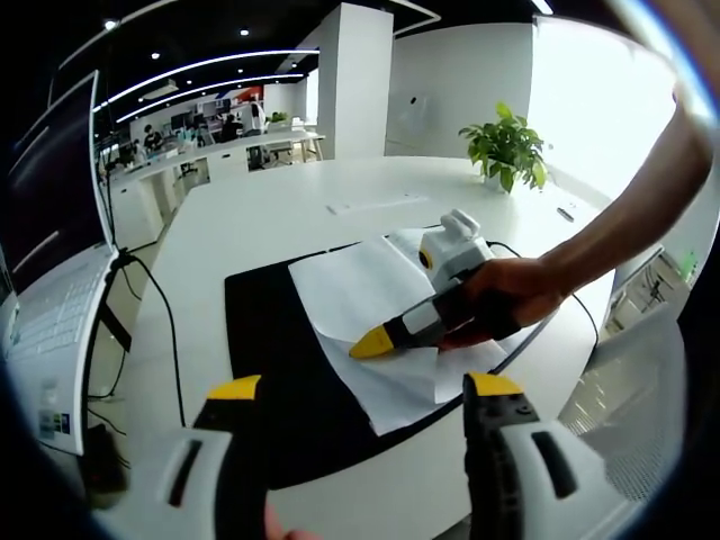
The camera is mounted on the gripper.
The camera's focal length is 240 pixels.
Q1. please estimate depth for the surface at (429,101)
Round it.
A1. Approximately 252 cm.

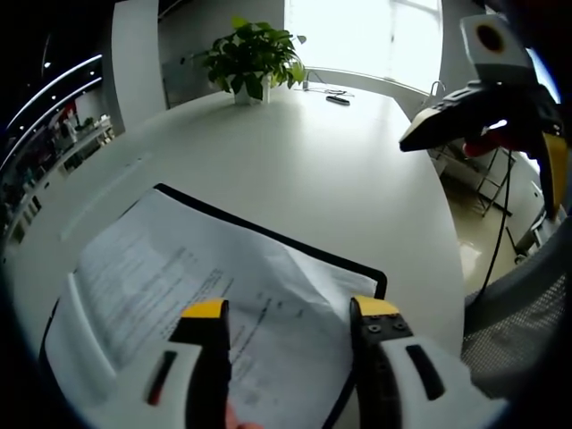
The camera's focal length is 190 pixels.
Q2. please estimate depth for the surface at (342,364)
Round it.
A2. Approximately 9 cm.

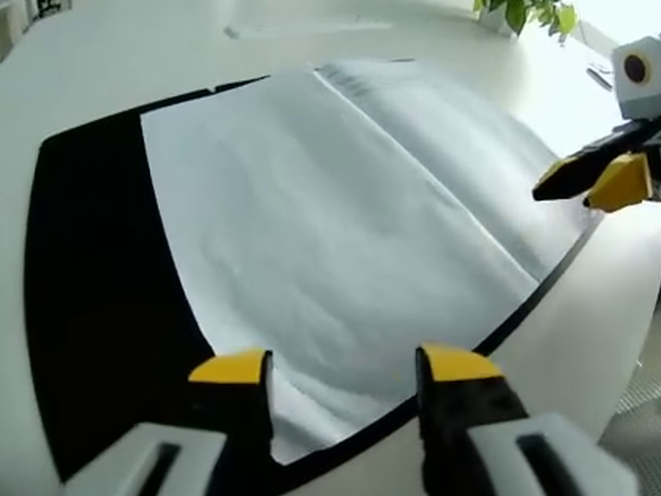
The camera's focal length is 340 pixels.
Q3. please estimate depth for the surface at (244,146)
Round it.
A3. Approximately 24 cm.

